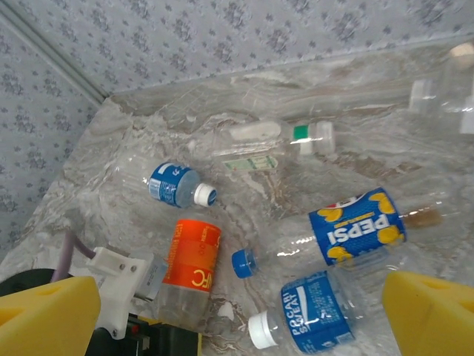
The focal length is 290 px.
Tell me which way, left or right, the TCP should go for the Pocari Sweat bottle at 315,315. right
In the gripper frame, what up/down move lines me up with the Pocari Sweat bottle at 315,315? 13.2 cm down
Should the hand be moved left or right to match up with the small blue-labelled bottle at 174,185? left
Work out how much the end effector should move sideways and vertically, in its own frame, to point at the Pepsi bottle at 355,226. 10.8 cm to the right, then 8.2 cm down
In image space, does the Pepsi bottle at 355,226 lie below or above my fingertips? above
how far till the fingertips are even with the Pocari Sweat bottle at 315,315 9.7 cm
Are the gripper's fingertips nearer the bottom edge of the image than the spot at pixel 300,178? yes
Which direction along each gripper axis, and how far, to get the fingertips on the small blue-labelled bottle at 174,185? 8.8 cm to the left, then 10.9 cm down, then 29.0 cm forward
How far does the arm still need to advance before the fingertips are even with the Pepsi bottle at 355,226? 15.2 cm
